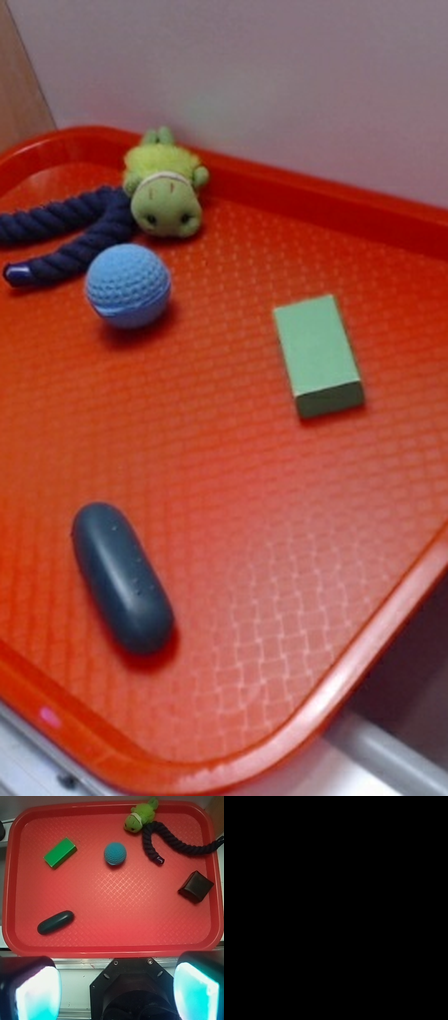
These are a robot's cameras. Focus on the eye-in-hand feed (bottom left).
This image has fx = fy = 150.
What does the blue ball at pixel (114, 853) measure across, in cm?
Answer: Around 3.9 centimeters, I'd say.
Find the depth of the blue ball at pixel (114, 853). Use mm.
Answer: 265 millimeters or so.
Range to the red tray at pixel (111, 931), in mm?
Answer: 281 millimeters, roughly.
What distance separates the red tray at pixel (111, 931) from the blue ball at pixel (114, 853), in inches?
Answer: Straight line: 5.4 inches.
